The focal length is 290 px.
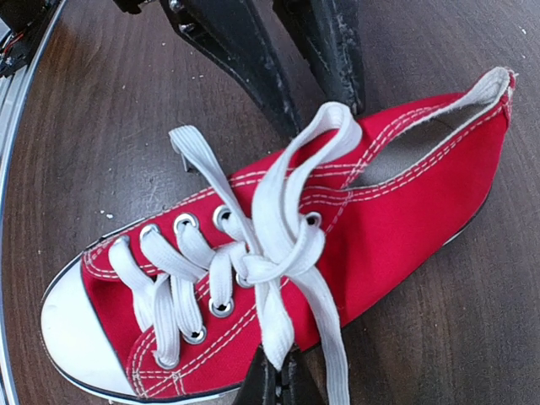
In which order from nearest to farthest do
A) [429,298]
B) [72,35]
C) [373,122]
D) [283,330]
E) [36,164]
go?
[283,330] < [373,122] < [429,298] < [36,164] < [72,35]

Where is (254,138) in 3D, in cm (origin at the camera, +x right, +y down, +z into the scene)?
(-1.2, -3.6, 16.4)

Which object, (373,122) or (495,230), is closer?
(373,122)

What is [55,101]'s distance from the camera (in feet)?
0.640

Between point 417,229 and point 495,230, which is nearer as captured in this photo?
point 417,229

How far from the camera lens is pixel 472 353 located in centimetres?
11.6

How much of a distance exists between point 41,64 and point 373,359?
0.396 meters

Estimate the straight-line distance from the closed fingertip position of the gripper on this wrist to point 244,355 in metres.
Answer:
0.019

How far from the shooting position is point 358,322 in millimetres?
129

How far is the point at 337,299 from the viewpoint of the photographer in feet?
0.331

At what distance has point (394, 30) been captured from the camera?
0.185 m

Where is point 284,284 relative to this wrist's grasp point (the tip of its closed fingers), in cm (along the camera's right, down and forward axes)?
(0.2, -2.7, 0.0)

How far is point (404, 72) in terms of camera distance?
172mm

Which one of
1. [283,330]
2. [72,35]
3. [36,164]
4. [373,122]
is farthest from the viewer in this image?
[72,35]

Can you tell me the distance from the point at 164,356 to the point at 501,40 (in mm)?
343

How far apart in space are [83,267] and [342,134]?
0.116m

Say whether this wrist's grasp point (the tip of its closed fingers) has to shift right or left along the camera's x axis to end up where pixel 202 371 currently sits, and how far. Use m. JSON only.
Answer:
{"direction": "left", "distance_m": 0.031}

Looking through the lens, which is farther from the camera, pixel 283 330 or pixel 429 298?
pixel 429 298

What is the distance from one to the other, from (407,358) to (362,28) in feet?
0.736

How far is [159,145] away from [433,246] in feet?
0.528

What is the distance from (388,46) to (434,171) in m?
0.128

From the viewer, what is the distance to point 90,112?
7.26 inches

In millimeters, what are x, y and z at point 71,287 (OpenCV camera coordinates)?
(-89, 38, 100)

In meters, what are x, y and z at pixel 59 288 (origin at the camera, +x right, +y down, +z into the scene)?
(-0.099, 0.040, 0.102)

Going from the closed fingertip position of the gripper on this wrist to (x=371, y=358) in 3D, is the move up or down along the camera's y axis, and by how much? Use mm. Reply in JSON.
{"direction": "down", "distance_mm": 24}

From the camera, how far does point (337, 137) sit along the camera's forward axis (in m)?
0.089

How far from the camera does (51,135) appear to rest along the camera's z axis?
183 mm
